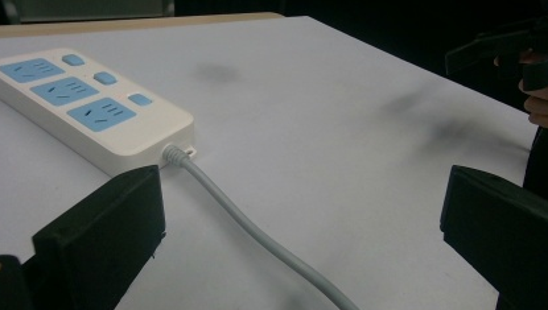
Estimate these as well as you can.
Comparing the spot at (413, 136) and the spot at (97, 73), the more distant object is the spot at (413, 136).
The distance from the spot at (491, 236) to the spot at (180, 242) is 15.9 cm.
The distance between the lens and the spot at (151, 122) is 21.5 cm.
